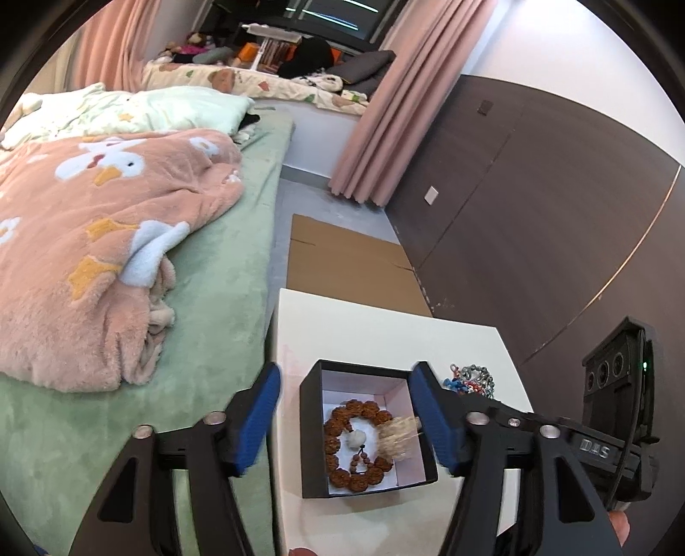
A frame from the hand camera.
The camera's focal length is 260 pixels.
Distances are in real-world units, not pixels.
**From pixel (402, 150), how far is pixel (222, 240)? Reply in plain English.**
I'd say 144.6 cm.

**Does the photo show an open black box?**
Yes

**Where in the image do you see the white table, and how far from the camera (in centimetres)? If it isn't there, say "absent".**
(385, 334), 35.7 cm

